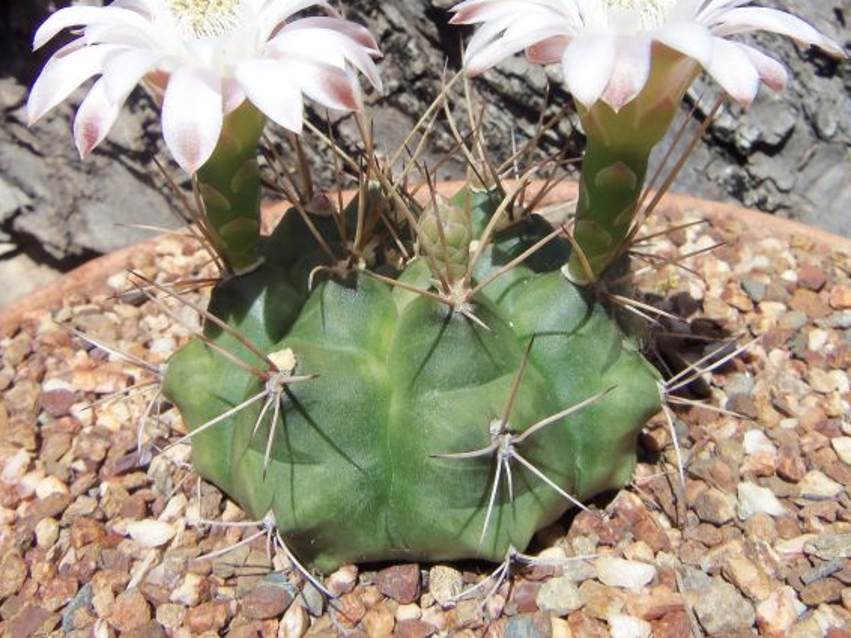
camera depth of the flower center at (x=203, y=8):
7.1 inches
the green cactus body at (x=412, y=396) tip-to-tip length:
2.8 inches
the pink-tinged petal at (x=773, y=26) distance from viewpoint:
6.9 inches
the green cactus body at (x=412, y=396) / the flower center at (x=203, y=8) distance:
2.4 inches
